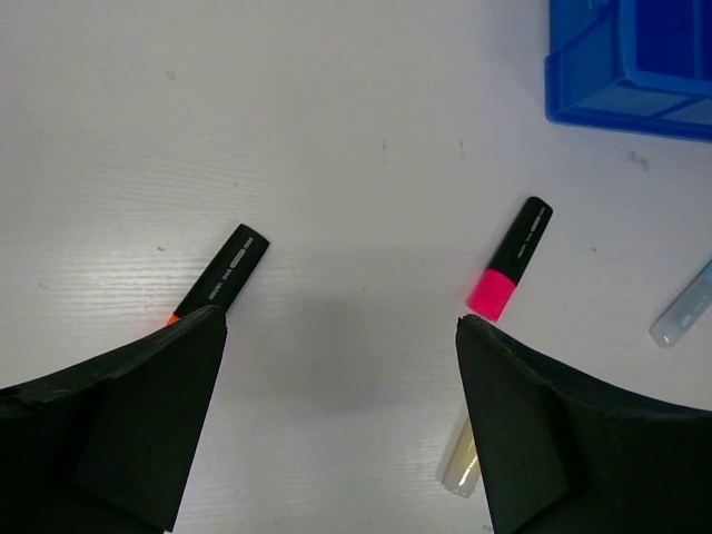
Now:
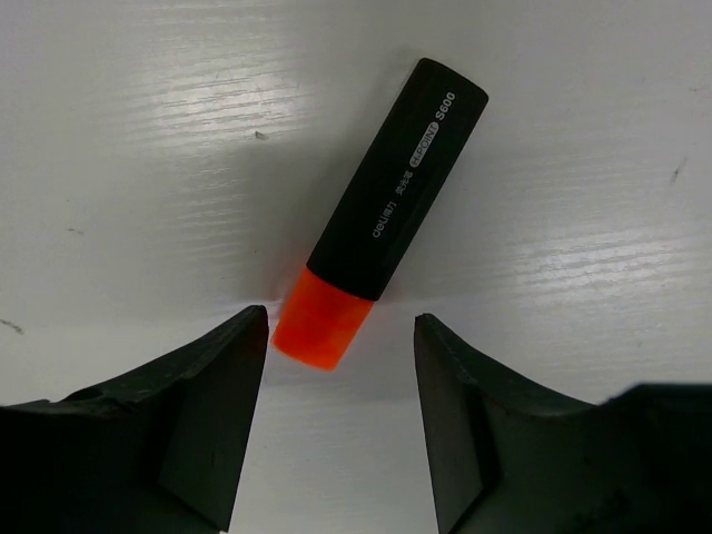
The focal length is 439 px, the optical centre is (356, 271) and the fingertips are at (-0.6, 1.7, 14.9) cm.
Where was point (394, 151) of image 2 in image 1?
[223, 260]
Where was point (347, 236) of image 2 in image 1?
[196, 297]
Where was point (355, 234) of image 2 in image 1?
[200, 297]
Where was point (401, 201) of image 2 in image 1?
[225, 282]
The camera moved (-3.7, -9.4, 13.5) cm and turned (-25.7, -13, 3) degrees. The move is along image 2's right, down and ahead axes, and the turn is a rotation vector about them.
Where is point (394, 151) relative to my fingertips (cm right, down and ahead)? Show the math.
In image 1: (223, 260)
Lens distortion: small
Corrected for the turn = (223, 260) rotated by (25.7, 13, -3) degrees = (313, 56)
Parallax in y = 56 - 151 = -95 px
Pixels from centre = 56 - 271 = -215 px
Depth = (focal length * move down - pixels from centre * move ahead) / parallax = (439 * (-9.4) - (-215) * 13.5) / (-95) = (-4126.6 - (-2902.5)) / (-95) = -1224.1 / (-95) = 12.9 cm
Right of the camera = (x - centre x) * depth / focal length = (394 - 356) * 12.9 / 439 = 1.1 cm
Down from the camera = (y - centre y) * depth / focal length = (151 - 271) * 12.9 / 439 = -3.5 cm
Offset = (right, down, depth) - fingertips = (1.1, -3.5, 12.9) - (-0.6, 1.7, 14.9) = (1.7, -5.2, -2.0) cm
Would the fingertips close on that exact spot? no
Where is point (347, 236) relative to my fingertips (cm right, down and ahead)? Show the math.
In image 1: (196, 297)
Lens distortion: small
Corrected for the turn = (196, 297) rotated by (25.7, 13, -3) degrees = (292, 101)
Parallax in y = 101 - 236 = -135 px
Pixels from centre = 101 - 271 = -170 px
Depth = (focal length * move down - pixels from centre * move ahead) / parallax = (439 * (-9.4) - (-170) * 13.5) / (-135) = (-4126.6 - (-2295)) / (-135) = -1831.6 / (-135) = 13.6 cm
Right of the camera = (x - centre x) * depth / focal length = (347 - 356) * 13.6 / 439 = -0.3 cm
Down from the camera = (y - centre y) * depth / focal length = (236 - 271) * 13.6 / 439 = -1.1 cm
Offset = (right, down, depth) - fingertips = (-0.3, -1.1, 13.6) - (-0.6, 1.7, 14.9) = (0.3, -2.8, -1.3) cm
Would the fingertips close on that exact spot? no
